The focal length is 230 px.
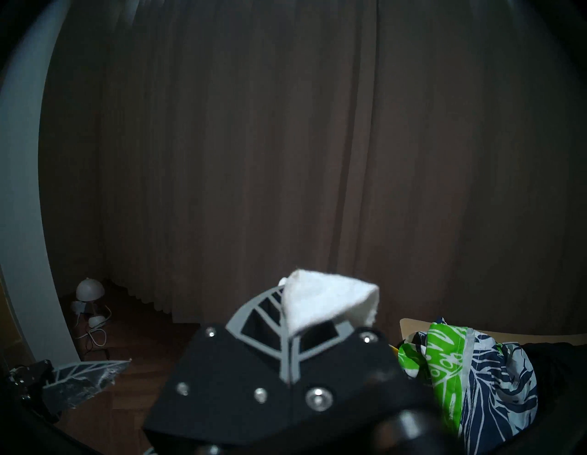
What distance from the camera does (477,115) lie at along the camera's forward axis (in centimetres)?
68.8

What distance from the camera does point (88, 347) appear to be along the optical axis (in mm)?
1014

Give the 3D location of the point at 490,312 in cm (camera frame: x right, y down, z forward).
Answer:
(86.3, 36.7, 80.8)

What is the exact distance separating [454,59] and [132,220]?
1912 millimetres

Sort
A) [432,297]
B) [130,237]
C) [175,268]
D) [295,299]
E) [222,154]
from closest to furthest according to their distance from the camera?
[295,299], [432,297], [222,154], [175,268], [130,237]

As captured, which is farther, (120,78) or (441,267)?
(120,78)

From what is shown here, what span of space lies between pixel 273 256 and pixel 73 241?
153.4 centimetres

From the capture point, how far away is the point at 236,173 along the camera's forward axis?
1039 mm

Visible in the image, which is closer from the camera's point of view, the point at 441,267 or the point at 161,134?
the point at 441,267

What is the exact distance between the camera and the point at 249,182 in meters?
1.011

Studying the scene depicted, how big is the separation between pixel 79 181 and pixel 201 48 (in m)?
1.253

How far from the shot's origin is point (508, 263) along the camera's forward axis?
2.477ft

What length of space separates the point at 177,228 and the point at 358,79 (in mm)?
1154

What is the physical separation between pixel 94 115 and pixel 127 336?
1.531m

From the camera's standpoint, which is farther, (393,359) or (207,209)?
(207,209)

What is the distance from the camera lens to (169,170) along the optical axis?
3.925 feet

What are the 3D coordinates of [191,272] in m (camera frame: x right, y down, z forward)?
(-0.584, 0.272, 1.283)

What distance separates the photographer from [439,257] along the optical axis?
2.710 ft

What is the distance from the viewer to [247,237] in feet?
3.501

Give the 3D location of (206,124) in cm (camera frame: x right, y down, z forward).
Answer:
(-40.7, -49.6, 104.3)

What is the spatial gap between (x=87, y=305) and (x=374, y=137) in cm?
192.5

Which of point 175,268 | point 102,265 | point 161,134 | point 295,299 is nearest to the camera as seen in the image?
point 295,299

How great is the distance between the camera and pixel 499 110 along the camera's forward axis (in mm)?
664
